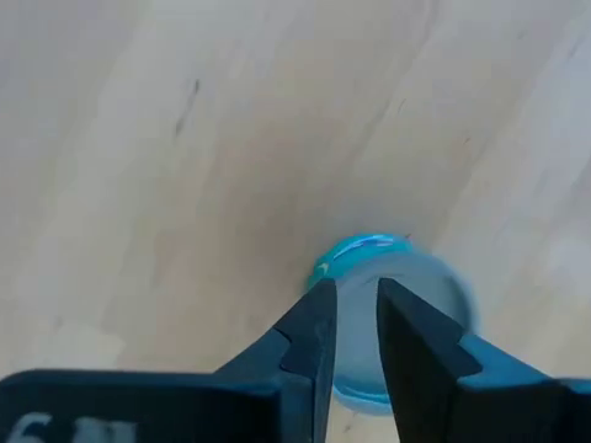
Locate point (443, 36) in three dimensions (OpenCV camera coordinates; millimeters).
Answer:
(59, -73, 154)

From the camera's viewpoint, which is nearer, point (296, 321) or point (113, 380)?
point (113, 380)

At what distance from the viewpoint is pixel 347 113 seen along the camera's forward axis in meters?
0.156

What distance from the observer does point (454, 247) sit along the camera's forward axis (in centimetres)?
17.3

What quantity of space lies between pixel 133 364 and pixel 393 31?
17.0 cm

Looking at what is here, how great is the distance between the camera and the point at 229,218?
159 mm

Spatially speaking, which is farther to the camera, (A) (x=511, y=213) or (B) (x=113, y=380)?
(A) (x=511, y=213)

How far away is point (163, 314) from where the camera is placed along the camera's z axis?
0.164m

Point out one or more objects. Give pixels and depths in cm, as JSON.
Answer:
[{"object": "can", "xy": [361, 332], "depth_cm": 16.4}]

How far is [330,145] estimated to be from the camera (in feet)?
0.518

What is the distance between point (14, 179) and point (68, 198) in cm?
1.9

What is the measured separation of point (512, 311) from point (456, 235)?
0.167ft

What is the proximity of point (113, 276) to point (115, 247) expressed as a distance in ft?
0.038

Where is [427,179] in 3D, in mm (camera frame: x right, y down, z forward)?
(56, -18, 165)

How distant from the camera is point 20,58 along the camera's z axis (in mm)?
140

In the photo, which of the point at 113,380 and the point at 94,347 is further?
the point at 94,347

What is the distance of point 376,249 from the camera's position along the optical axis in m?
0.163

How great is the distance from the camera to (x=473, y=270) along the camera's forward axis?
177 mm
